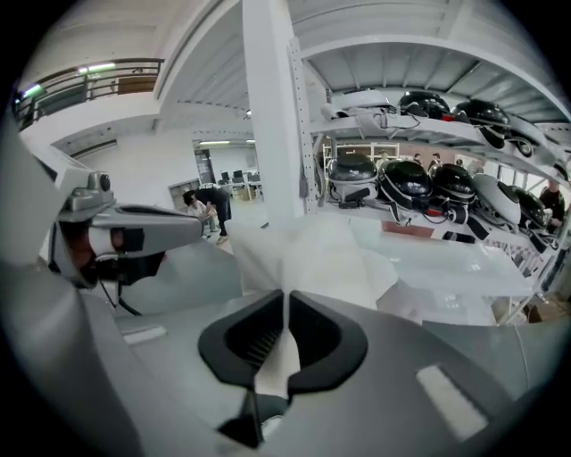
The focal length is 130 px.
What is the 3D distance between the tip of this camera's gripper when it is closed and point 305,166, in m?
0.669

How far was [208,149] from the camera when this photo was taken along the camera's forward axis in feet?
15.647

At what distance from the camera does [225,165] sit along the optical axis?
5.394m

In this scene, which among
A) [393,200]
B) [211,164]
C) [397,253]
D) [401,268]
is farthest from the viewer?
[211,164]

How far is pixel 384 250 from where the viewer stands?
34.41 inches

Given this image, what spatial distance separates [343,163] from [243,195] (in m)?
5.352

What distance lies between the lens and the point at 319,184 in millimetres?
700

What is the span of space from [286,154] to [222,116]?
3982mm

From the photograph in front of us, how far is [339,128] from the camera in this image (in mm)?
495

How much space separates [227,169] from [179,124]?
2950 millimetres

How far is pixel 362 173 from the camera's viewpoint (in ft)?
1.923

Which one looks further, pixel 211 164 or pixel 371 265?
pixel 211 164

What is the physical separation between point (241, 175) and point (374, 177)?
5.532 m

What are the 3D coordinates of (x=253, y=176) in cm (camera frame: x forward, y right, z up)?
(479.1, -125.5, 190.2)

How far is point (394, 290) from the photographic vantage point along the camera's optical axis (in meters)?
0.494

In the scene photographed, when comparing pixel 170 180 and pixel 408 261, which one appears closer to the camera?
pixel 408 261

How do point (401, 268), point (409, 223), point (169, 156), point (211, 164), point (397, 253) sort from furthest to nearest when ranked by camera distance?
point (211, 164), point (169, 156), point (397, 253), point (401, 268), point (409, 223)

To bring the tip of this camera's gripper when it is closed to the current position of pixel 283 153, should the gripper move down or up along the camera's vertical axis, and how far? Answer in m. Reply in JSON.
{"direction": "up", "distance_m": 0.405}

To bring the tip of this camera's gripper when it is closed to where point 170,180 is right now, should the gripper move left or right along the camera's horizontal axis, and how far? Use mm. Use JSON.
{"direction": "left", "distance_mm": 3228}

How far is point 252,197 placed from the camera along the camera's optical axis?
17.452 feet

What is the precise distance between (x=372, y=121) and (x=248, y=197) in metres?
5.382

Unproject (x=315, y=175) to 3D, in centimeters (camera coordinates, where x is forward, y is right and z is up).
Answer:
(67.9, 14.8, 27.3)

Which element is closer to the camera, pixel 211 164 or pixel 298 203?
pixel 298 203

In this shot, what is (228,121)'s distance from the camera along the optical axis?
134.21 inches

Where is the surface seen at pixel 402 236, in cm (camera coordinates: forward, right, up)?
(98.5, 102.6, -8.0)

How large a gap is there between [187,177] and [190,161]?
500mm

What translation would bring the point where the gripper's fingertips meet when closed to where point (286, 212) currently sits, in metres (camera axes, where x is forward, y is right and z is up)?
(0.636, 0.004, 0.132)
